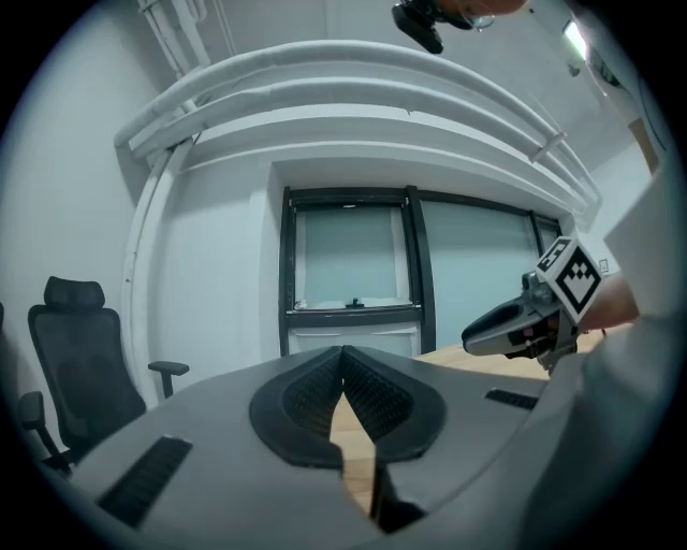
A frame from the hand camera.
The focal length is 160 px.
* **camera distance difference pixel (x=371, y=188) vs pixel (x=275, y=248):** 8 in
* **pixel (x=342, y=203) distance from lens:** 42 in
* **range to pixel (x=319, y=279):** 42 in
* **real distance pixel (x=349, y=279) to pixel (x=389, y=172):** 30 in
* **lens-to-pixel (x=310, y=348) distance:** 39 in
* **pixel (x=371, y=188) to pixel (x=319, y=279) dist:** 30 in
